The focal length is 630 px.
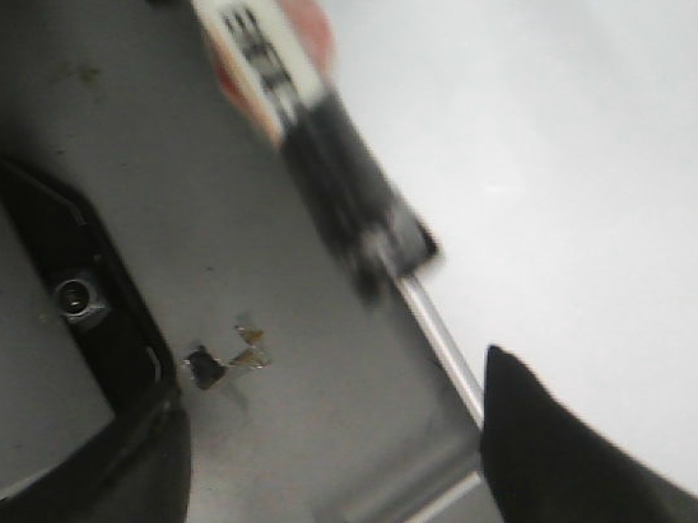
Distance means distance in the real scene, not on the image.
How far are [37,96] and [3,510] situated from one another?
3.564ft

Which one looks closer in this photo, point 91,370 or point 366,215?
point 366,215

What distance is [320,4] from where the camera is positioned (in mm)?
390

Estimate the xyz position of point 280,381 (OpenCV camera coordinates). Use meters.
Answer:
(-0.116, 0.204, 1.071)

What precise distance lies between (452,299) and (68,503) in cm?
35.5

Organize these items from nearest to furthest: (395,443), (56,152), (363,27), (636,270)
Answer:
(636,270)
(363,27)
(56,152)
(395,443)

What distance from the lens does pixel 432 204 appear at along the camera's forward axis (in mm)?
394

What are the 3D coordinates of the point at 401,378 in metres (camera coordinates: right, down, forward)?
(0.093, 0.206, 1.109)

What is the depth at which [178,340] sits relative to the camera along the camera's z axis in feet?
3.382

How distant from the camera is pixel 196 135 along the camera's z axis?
41.62 inches

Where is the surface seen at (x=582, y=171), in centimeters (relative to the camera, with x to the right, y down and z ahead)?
(12.1, -4.7, 33.0)

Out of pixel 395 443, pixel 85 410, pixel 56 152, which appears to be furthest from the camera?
pixel 395 443

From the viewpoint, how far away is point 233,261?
3.477ft

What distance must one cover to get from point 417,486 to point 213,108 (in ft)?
2.436

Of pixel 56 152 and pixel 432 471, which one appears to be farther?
pixel 432 471

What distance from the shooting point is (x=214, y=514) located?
1.040 meters

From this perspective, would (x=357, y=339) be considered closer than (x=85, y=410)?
No

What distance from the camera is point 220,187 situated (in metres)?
1.062

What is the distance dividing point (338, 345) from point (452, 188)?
2.424ft

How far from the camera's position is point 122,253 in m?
1.018

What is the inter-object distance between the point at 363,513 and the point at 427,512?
0.373ft

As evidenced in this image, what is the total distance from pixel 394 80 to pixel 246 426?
2.647 feet

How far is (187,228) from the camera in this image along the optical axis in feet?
3.432
